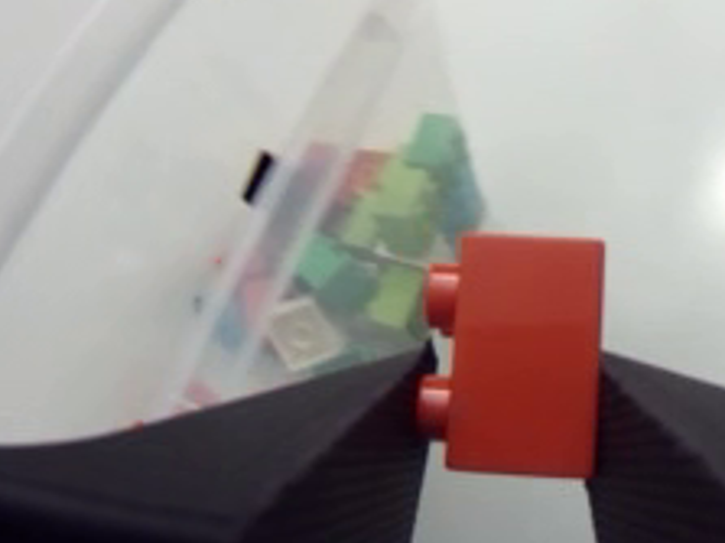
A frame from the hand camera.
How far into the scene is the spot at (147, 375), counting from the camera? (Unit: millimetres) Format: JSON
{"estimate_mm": 403}
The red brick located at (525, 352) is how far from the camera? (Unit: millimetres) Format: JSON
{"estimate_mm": 101}
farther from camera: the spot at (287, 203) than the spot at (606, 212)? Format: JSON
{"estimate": false}
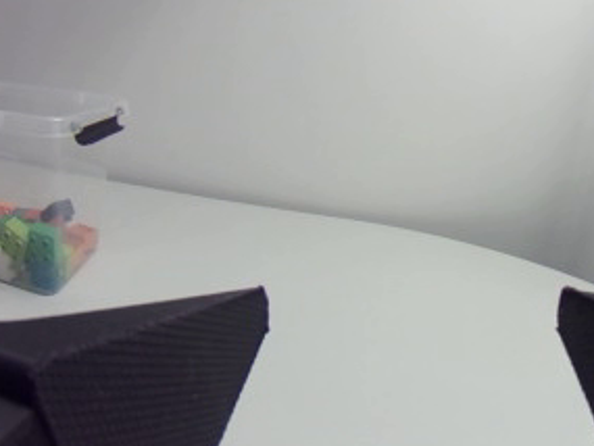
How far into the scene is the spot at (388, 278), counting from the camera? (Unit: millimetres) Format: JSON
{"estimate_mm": 598}
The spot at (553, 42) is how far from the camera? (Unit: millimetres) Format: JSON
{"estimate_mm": 704}
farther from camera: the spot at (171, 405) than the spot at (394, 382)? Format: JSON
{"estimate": false}
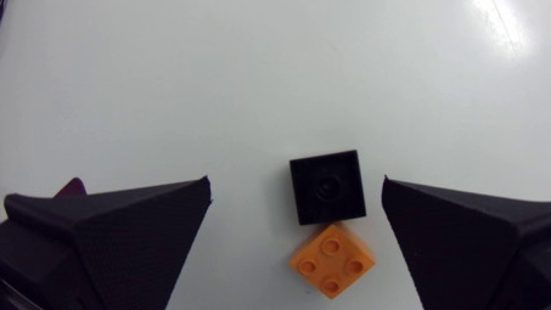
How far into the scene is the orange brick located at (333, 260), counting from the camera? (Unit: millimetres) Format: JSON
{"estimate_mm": 128}
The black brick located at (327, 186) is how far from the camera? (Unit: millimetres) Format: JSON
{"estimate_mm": 124}
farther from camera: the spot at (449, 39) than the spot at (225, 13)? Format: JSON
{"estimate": false}
